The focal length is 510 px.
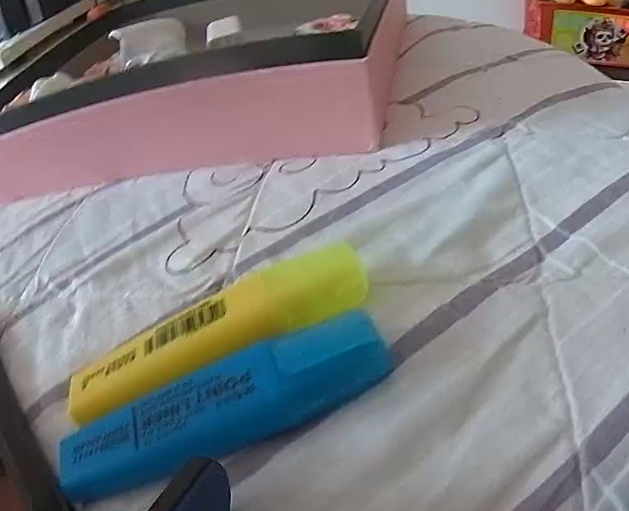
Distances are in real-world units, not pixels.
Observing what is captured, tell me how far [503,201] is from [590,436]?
101mm

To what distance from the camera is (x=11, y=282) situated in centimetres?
21.9

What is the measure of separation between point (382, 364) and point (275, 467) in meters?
0.039

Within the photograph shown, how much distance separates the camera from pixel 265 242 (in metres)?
0.192

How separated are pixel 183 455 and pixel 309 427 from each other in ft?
0.115

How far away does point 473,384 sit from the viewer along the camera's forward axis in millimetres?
125

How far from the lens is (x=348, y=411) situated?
128 millimetres

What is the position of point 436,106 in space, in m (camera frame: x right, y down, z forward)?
(0.061, -0.079, 0.251)

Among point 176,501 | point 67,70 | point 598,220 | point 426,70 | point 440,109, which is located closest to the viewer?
point 176,501

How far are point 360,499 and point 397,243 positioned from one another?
0.092 metres

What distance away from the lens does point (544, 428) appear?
110mm

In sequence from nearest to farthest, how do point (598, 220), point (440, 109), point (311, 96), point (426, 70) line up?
1. point (598, 220)
2. point (311, 96)
3. point (440, 109)
4. point (426, 70)

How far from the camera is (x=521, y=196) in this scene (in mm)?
181

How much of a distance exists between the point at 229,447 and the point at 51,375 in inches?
3.48

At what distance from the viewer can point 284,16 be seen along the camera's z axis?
0.414m

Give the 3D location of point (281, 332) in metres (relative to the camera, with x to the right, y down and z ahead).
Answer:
(-0.010, 0.021, 0.143)

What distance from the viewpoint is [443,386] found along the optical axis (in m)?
0.127

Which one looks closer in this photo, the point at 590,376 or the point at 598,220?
the point at 590,376

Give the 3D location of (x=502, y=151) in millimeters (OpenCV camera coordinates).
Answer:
(80, -48, 208)

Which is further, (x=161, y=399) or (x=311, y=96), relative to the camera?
(x=311, y=96)

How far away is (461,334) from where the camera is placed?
138mm

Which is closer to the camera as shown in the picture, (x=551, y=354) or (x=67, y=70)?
(x=551, y=354)

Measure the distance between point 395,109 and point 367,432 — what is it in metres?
0.185
